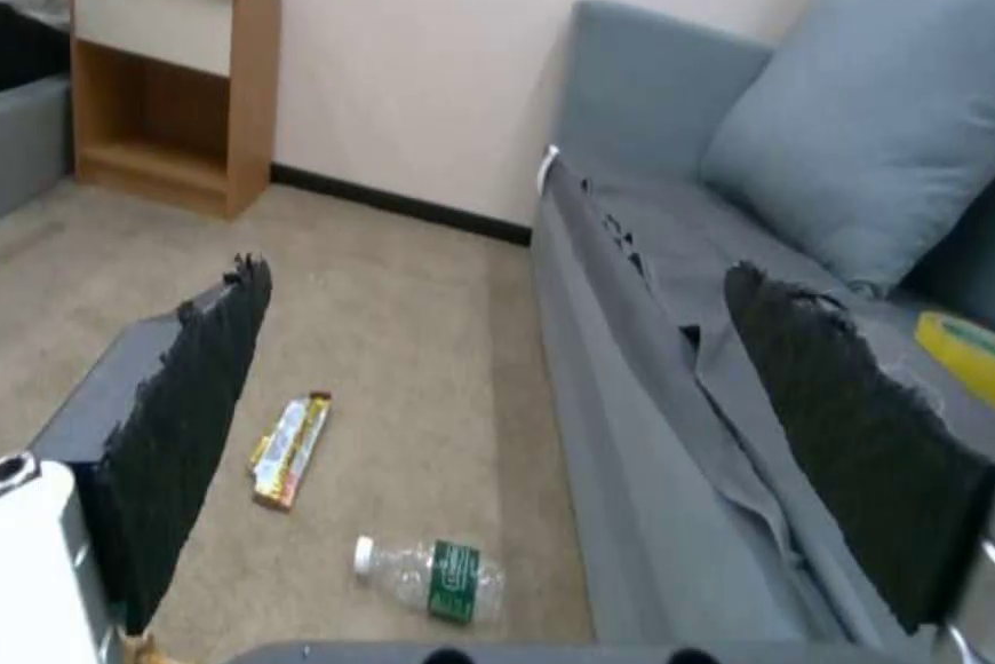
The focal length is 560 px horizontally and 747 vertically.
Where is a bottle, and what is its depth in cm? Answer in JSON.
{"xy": [444, 579], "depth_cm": 64.4}
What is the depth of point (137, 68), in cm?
155.3
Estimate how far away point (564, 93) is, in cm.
149.3
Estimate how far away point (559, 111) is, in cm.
152.5
